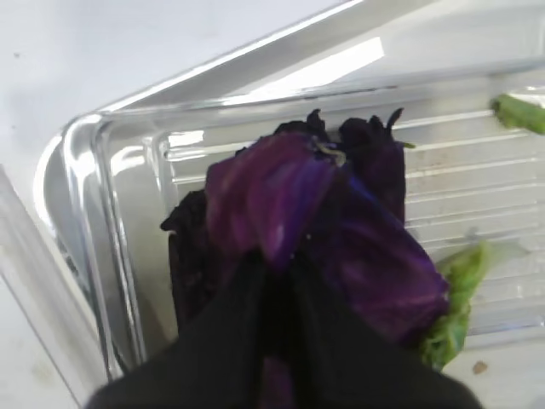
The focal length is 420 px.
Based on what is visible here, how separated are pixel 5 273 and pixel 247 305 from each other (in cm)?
15.1

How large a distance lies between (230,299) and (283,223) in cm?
2.4

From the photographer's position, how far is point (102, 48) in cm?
17.2

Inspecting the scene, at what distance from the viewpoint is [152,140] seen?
0.18 meters

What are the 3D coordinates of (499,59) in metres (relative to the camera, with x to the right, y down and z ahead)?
(0.096, -0.053, 0.178)

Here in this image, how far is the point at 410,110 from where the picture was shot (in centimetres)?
17.9

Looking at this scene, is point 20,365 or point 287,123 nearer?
point 287,123

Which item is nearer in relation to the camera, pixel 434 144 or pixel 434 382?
pixel 434 382

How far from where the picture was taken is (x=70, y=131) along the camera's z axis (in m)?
0.18

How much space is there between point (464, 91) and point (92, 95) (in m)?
0.16

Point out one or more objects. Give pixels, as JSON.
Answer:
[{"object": "cabbage", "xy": [328, 217]}]

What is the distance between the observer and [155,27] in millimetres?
172

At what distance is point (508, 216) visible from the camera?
18.9 centimetres

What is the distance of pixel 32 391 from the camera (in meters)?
0.20

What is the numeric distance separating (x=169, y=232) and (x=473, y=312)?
145 millimetres

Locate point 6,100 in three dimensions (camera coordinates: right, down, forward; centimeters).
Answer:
(-11.0, -3.5, 17.4)

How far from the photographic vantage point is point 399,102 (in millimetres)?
178
